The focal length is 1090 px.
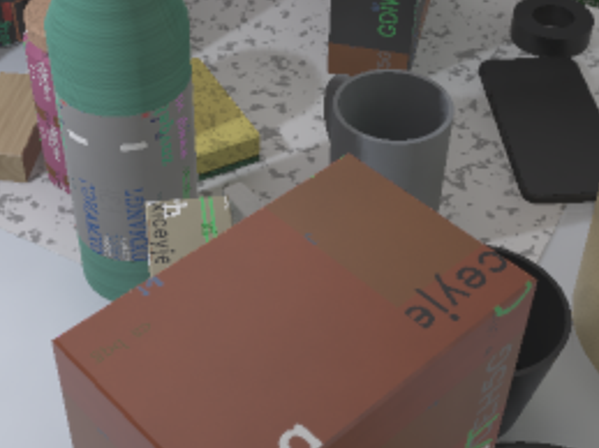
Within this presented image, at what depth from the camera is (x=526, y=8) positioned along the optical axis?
2.860 feet

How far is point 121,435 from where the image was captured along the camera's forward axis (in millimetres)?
234

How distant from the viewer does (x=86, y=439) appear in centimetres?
25.6

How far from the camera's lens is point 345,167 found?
28.2cm

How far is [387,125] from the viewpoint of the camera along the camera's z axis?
2.320ft

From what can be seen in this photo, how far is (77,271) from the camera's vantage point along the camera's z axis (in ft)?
2.253

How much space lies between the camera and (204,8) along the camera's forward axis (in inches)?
35.36
